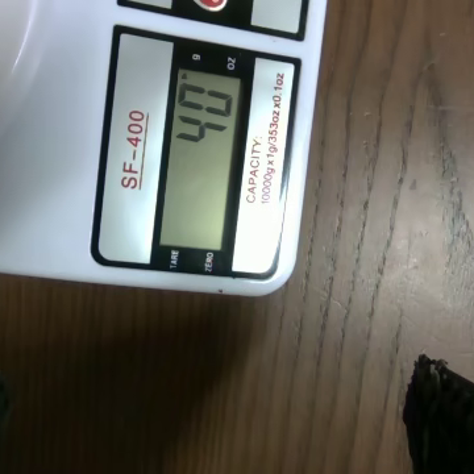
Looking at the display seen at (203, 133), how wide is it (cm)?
1.9 centimeters
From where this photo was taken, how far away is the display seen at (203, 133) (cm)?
12.7 centimeters
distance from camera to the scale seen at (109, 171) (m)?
0.123 meters
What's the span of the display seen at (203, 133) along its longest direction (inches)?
2.0 inches
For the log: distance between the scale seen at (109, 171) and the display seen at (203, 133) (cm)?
3.0 centimeters
